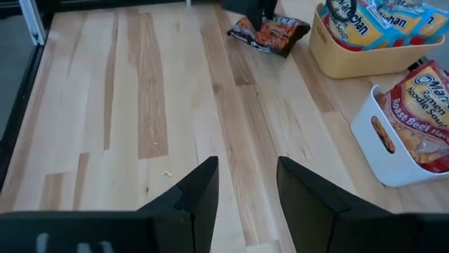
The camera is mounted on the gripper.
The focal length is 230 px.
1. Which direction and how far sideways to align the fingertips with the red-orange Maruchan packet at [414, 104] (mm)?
227 to the right
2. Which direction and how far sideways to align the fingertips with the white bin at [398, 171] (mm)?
216 to the right
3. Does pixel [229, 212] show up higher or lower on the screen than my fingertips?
lower
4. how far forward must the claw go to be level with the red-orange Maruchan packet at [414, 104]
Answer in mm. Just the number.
183
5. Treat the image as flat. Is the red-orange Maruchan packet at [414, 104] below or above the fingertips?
above
